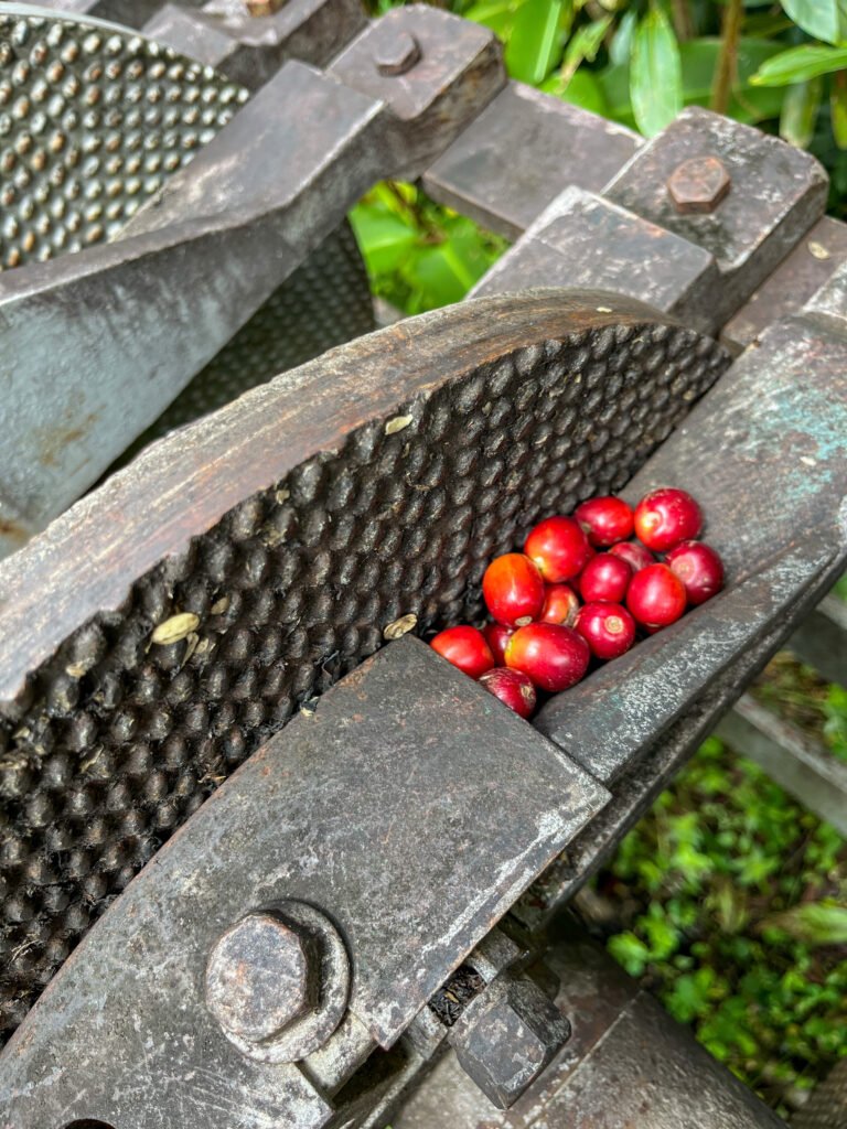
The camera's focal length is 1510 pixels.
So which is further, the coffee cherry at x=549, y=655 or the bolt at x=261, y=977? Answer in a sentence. The coffee cherry is deeper.
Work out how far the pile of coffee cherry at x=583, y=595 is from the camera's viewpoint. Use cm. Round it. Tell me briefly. About 31 cm.
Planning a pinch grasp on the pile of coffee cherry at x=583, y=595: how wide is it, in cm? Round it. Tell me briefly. Somewhere near 3 cm.
